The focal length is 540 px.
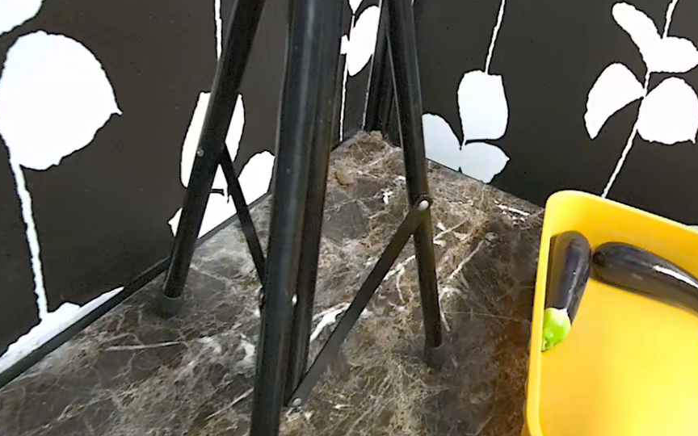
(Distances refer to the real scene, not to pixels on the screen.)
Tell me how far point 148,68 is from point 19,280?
0.519 ft

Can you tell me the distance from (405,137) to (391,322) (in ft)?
0.679

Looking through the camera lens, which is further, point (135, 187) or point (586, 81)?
point (586, 81)

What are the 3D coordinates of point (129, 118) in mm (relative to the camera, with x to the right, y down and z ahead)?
(-146, -64, 451)

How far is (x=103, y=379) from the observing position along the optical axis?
408mm

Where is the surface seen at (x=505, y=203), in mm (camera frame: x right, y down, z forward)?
(196, -18, 659)

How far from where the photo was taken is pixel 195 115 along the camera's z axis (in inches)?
19.94

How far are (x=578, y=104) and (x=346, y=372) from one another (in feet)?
1.491

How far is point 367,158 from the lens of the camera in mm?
694

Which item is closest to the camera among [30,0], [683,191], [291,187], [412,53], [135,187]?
[291,187]

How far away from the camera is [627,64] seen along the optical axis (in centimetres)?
61.4

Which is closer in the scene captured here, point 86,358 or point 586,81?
point 86,358

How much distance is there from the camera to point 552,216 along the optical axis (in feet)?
1.673

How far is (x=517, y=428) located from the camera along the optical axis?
15.40 inches

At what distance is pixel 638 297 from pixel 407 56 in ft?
1.331

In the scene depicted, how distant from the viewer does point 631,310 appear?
0.509 m

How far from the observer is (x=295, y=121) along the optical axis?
23.1 centimetres

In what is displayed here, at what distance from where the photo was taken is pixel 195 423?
38.4 centimetres

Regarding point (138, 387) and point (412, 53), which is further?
point (138, 387)

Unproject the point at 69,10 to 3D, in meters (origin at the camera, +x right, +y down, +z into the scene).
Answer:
(-0.155, -0.112, 0.387)

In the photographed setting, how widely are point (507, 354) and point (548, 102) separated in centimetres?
36.7

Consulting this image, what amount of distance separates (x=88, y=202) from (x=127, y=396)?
5.27 inches

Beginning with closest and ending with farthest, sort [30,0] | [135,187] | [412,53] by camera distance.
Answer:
[412,53] < [30,0] < [135,187]
